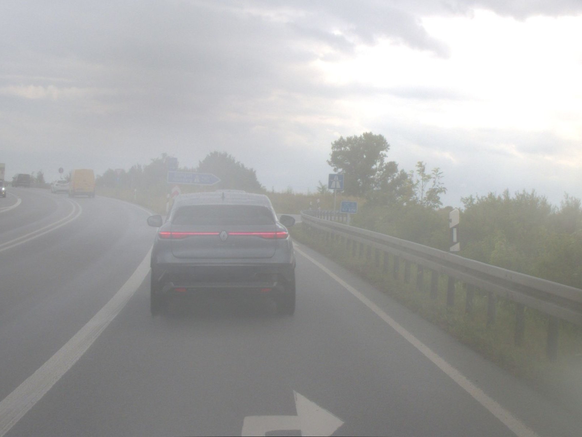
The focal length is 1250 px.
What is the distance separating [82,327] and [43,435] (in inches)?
237

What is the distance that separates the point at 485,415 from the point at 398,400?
0.83 m

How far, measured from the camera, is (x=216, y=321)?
13.9 metres

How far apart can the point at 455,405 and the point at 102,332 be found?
5.37 m

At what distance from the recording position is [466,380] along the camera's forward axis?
10.1 m

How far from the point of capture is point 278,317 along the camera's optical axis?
13889 millimetres

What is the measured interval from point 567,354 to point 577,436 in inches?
151

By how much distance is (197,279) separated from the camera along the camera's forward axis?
13.9 meters

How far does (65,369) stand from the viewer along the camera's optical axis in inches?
416

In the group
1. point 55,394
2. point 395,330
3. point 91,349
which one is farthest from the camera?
point 395,330

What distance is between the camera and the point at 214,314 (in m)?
13.9

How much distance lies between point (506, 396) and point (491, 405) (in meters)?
0.51

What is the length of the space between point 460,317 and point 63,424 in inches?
306

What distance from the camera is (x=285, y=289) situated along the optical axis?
45.8 ft

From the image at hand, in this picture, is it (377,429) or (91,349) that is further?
(91,349)

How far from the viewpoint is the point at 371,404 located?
8.91 m

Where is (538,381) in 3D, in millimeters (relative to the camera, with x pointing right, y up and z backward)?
(2042, -1339, -10328)

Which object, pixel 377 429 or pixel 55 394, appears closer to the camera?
pixel 377 429

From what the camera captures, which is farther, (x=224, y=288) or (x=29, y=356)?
(x=224, y=288)

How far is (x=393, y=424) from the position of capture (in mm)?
8225

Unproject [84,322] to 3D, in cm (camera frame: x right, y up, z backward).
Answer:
(-228, -115, -1377)

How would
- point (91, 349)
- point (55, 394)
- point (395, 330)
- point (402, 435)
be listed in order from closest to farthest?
point (402, 435) < point (55, 394) < point (91, 349) < point (395, 330)

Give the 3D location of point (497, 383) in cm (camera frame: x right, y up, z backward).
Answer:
(164, -131, -998)
